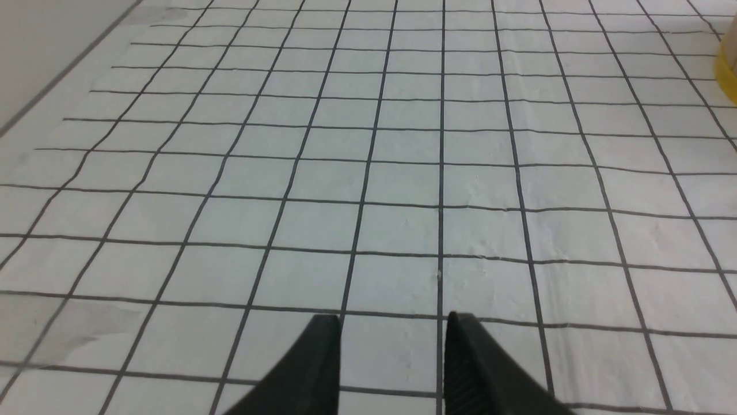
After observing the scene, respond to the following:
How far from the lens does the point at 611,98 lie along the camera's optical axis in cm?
37.4

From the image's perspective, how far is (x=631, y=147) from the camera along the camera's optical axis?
33.1 centimetres

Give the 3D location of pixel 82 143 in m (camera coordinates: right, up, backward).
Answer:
(-0.192, 0.047, -0.348)

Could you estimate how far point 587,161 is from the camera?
0.323 m

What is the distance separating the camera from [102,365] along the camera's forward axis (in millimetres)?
226

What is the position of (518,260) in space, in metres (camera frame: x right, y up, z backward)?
(0.075, -0.024, -0.265)

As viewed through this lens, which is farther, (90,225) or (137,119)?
(137,119)

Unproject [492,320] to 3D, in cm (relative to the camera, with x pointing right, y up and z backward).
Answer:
(5.5, -4.9, -23.9)

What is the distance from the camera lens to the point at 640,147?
1.085 feet

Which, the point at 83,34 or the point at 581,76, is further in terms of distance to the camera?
the point at 83,34

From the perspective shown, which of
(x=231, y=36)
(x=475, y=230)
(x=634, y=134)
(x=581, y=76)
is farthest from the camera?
(x=231, y=36)

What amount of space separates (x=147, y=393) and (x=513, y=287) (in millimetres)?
170

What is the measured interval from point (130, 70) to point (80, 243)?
0.651 ft

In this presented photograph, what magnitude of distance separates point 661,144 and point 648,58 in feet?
0.389

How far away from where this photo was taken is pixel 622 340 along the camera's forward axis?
0.756 feet

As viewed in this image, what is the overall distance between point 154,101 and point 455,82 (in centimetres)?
22.5

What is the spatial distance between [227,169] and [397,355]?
0.168 meters

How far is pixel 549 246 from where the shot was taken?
10.70 inches

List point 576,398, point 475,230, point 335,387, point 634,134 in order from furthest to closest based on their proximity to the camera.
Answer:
point 634,134
point 475,230
point 576,398
point 335,387

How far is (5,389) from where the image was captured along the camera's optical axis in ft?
0.716

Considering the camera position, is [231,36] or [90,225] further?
[231,36]

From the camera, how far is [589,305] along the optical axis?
24.4 centimetres

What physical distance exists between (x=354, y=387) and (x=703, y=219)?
21.0 centimetres
